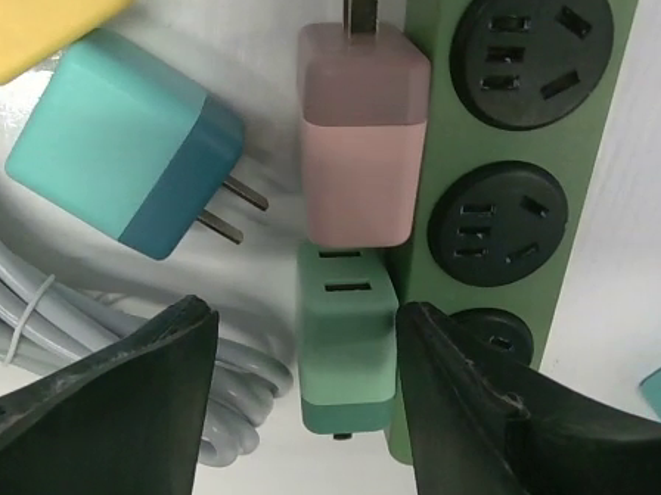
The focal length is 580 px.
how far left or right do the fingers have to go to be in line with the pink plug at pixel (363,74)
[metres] 0.012 m right, more or less.
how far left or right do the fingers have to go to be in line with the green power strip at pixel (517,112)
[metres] 0.050 m right, more or less.
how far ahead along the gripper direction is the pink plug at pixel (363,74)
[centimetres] It's 2.0 cm.
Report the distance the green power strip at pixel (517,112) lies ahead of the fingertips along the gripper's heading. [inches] Roughly 1.1 in.
